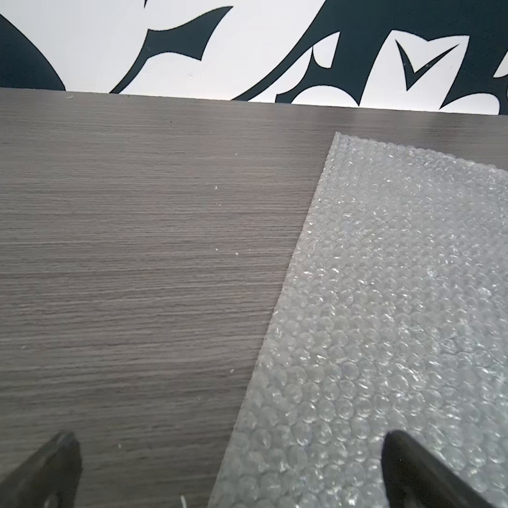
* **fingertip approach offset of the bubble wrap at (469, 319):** 11.0 cm
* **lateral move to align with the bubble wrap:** 16.0 cm right
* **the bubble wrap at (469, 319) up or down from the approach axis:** down
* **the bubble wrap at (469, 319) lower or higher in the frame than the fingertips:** higher
